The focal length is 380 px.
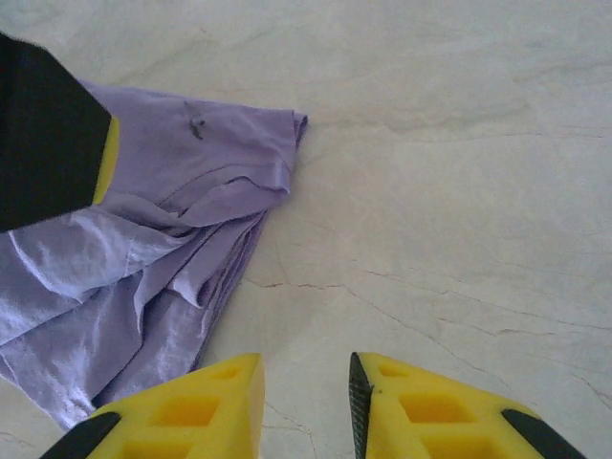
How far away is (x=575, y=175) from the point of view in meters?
0.225

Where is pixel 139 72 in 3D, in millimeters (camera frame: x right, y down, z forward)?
(-151, -147, 346)

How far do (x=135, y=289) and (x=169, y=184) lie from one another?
0.254ft

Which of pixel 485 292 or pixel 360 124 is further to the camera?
pixel 360 124

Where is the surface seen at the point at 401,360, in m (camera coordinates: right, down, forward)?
(0.056, 0.073, 0.211)

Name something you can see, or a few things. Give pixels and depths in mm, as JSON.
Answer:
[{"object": "t-shirt", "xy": [143, 249], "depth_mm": 233}]

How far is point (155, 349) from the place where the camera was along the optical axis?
0.781 ft

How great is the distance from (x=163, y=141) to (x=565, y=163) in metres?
0.268

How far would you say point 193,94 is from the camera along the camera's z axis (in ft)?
1.050

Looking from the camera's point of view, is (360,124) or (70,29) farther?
(70,29)

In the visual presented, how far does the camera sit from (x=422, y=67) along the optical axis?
0.911 feet

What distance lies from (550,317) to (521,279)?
2.4 centimetres

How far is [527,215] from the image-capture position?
0.223 metres

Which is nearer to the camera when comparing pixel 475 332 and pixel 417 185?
pixel 475 332

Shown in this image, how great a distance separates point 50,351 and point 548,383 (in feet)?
0.994

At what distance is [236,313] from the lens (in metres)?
0.242

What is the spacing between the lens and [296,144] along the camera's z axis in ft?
0.900

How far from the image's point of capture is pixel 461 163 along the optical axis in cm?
24.4
